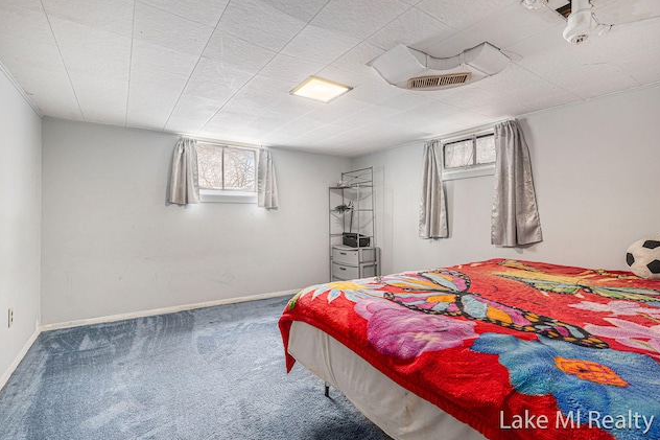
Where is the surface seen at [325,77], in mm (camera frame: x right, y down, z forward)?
(-36, -1092, 2387)

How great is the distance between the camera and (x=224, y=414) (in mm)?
1877

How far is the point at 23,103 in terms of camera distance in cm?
272

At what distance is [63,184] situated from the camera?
339 cm

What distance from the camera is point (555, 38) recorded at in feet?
6.12

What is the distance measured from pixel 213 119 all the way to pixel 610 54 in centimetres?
342

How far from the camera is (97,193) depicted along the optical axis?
357 cm

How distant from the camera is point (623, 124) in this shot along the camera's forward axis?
2.64 metres

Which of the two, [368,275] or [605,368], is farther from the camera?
[368,275]

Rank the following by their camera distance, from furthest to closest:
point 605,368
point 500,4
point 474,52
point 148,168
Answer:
point 148,168, point 474,52, point 500,4, point 605,368

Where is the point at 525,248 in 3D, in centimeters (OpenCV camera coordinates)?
(207, 30, 328)

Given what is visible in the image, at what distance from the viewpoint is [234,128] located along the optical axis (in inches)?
146

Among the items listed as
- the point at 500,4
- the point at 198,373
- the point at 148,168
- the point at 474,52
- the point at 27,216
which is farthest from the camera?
the point at 148,168

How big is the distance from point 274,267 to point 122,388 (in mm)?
2705

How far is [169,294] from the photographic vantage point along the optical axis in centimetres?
396

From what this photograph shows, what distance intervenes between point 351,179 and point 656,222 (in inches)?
151

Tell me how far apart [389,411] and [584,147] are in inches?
120

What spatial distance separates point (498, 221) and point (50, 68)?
163 inches

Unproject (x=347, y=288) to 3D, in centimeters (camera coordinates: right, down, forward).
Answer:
(10, 41, 187)

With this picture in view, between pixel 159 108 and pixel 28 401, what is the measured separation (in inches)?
98.1

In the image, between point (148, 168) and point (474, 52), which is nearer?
point (474, 52)

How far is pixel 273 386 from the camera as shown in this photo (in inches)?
86.1

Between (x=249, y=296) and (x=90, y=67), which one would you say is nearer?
(x=90, y=67)
